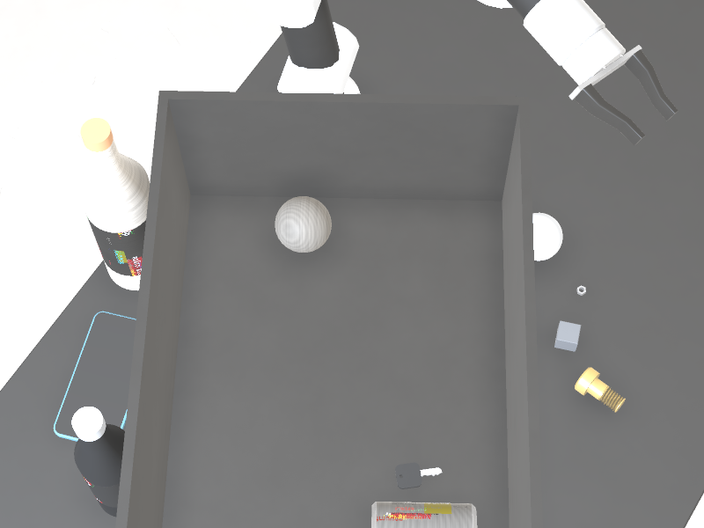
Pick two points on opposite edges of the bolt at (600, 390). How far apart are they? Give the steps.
True size ~ 5.4 cm
Opposite edges: (581, 376), (620, 406)
Size in pixels = sqrt((620 - 581)**2 + (406 - 376)**2) = 49 px
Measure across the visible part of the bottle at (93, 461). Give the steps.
True size ~ 4.8 cm
Opposite edges: (75, 461), (121, 461)
Size in pixels = 121 - 75 = 46 px
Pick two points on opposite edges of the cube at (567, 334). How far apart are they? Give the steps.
True size ~ 3.0 cm
Opposite edges: (565, 348), (570, 322)
Size in pixels = sqrt((570 - 565)**2 + (348 - 322)**2) = 26 px
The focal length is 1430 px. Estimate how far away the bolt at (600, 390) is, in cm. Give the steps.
Depth = focal length * true size / size in pixels = 1430 * 5.4 / 49 = 157.6 cm
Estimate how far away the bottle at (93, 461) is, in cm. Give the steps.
Depth = focal length * true size / size in pixels = 1430 * 4.8 / 46 = 149.2 cm
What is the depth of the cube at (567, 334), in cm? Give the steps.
Depth = focal length * true size / size in pixels = 1430 * 3.0 / 26 = 165.0 cm
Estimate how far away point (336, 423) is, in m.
1.609
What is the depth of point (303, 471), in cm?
158.5
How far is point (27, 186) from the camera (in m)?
2.487
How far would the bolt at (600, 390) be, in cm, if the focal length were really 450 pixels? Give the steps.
Depth = focal length * true size / size in pixels = 450 * 5.4 / 49 = 49.6 cm
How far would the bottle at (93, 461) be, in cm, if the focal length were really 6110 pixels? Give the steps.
Depth = focal length * true size / size in pixels = 6110 * 4.8 / 46 = 637.6 cm
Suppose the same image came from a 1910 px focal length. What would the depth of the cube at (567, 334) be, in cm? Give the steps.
Depth = focal length * true size / size in pixels = 1910 * 3.0 / 26 = 220.4 cm
